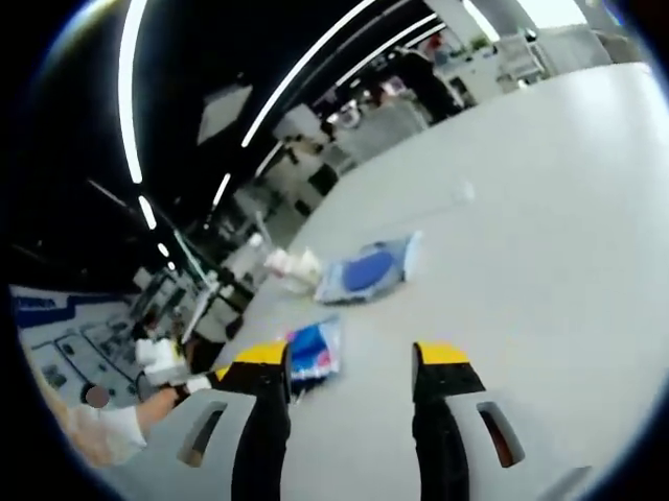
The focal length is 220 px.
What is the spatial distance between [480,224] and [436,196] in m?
0.150

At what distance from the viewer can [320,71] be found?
337.3cm

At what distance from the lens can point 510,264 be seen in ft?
0.664

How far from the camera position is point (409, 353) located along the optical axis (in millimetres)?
224

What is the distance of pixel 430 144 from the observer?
0.647 m

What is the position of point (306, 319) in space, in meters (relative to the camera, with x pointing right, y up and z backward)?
(-0.077, -0.151, -0.422)

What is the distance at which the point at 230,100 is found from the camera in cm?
235.1

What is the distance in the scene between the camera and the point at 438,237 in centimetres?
32.8

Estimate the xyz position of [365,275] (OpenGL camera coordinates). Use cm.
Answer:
(3.4, -5.2, -37.6)

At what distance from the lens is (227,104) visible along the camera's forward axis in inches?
93.88

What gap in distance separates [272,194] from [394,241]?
4.477 meters

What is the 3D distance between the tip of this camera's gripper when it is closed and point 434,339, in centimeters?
13.2

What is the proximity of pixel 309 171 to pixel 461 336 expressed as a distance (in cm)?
343.5

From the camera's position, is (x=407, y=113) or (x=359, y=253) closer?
(x=359, y=253)

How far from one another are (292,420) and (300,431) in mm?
30

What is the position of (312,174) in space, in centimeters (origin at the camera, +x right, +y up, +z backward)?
(-52.3, 110.7, -335.5)

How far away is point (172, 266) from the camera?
3.169 meters

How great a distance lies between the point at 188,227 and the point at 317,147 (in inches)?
121.62

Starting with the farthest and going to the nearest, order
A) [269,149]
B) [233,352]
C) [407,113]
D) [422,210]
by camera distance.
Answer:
[269,149] > [407,113] > [233,352] > [422,210]

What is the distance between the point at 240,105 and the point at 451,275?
3.660m

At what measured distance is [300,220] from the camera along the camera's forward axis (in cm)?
470.1

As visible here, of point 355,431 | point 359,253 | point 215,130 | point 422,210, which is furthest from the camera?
point 215,130

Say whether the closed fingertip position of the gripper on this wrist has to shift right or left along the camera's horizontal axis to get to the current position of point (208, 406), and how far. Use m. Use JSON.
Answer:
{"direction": "left", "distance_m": 0.054}

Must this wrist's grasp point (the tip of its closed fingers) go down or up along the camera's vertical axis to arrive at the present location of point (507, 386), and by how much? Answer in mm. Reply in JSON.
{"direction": "down", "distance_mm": 66}

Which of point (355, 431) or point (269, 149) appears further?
point (269, 149)

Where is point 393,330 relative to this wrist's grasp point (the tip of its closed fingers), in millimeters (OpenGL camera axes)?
(51, -55, -138)

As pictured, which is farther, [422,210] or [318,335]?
[422,210]
